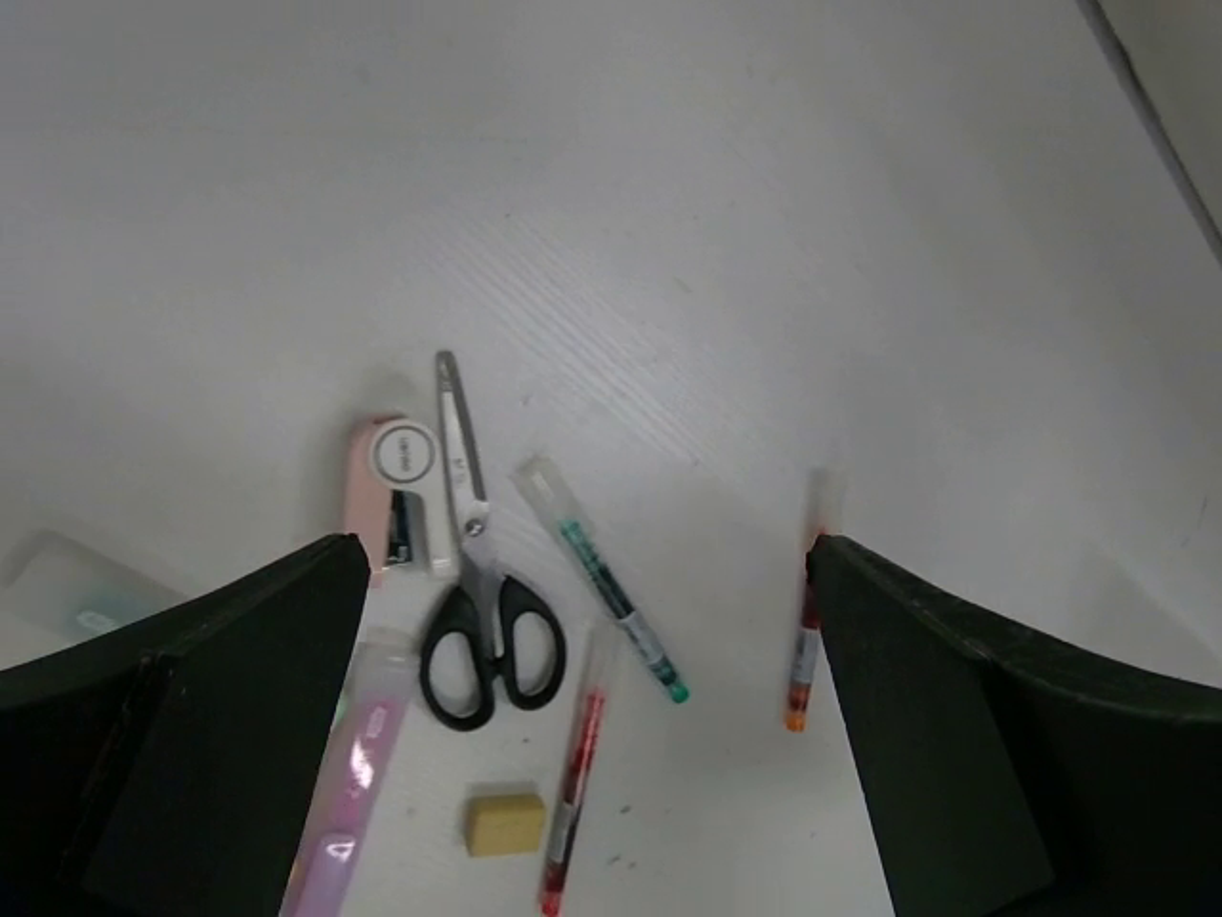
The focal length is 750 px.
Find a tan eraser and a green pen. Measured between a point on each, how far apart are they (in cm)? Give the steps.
Tan eraser: at (503, 822), depth ≈ 32.7 cm
Green pen: at (541, 482), depth ≈ 31.9 cm
Difference in the image plane ≈ 15.1 cm
Depth difference = 32.7 - 31.9 = 0.8 cm
Distance = √(difference in the image plane² + depth difference²) = √(15.1² + 0.8²) = 15.1 cm
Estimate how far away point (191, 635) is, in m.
0.092
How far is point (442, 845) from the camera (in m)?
0.328
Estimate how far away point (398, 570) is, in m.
0.300
